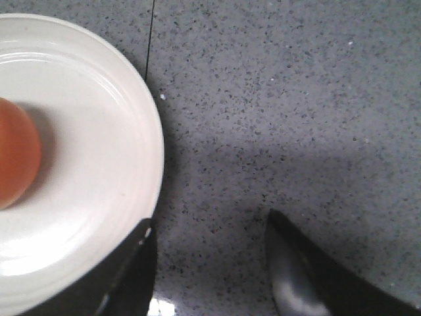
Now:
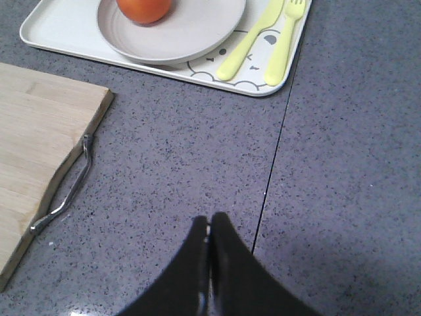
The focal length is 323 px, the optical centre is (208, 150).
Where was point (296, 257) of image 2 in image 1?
[190, 188]
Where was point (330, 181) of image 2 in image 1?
[223, 82]
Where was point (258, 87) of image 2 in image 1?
out of view
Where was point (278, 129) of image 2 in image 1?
[148, 20]
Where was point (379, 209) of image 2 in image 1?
[283, 107]
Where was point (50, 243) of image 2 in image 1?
out of view
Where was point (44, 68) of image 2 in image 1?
out of view
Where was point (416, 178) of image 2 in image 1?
[322, 62]
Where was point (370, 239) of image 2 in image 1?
[276, 146]
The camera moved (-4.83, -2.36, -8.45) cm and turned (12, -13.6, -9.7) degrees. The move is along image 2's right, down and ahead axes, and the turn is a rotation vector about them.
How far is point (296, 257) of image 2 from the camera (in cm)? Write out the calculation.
Same point in image 1: (190, 188)
Lens distortion: small
With the camera's turn undone = (190, 188) rotated by (-12, 13.6, 9.7) degrees = (256, 263)
Disparity in x = 256 − 296 = -40 px
Pixels from centre = 256 − 208 = 48 px
Depth = (focal length × move right − pixels from centre × move ahead) / disparity = (323 × (-4.83) − 48 × (-8.45)) / (-40) = (-1560.09 − (-405.6)) / (-40) = -1154.49 / (-40) = 28.9 cm
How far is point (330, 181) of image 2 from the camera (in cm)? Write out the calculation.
Same point in image 1: (223, 82)
Lens distortion: small
With the camera's turn undone = (223, 82) rotated by (-12, 13.6, 9.7) degrees = (307, 159)
Disparity in x = 307 − 330 = -23 px
Pixels from centre = 307 − 208 = 99 px
Depth = (focal length × move right − pixels from centre × move ahead) / disparity = (323 × (-4.83) − 99 × (-8.45)) / (-23) = (-1560.09 − (-836.55)) / (-23) = -723.54 / (-23) = 31.5 cm
